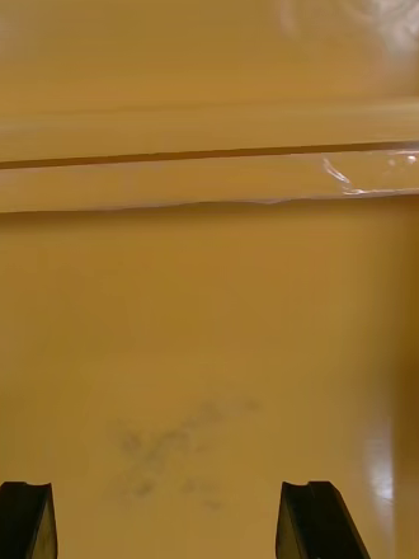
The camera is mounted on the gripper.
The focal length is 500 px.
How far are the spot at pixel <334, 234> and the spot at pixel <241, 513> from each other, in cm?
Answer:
16.2
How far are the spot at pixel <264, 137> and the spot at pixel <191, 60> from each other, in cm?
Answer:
7.7
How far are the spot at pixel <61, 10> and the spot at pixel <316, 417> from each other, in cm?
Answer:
23.7
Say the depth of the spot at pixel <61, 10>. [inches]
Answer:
8.4
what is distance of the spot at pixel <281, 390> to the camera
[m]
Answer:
0.269
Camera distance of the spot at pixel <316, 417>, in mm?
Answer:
275
